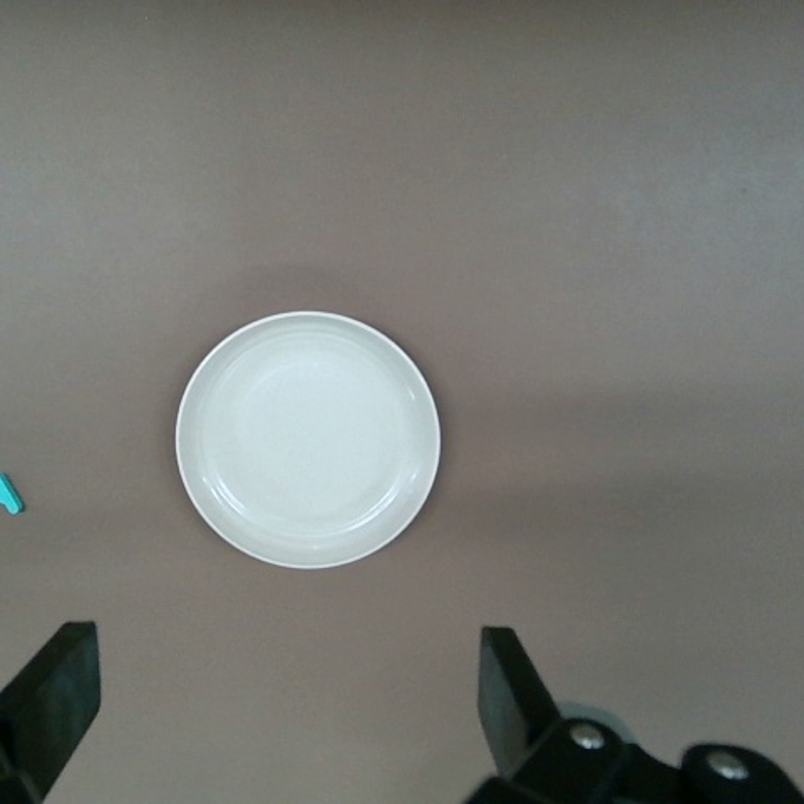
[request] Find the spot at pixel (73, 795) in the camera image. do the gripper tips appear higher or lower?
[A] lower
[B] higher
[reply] B
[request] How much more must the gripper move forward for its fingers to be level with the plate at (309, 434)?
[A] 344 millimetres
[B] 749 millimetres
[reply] A
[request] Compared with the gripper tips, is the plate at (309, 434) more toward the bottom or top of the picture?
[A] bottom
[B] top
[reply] B
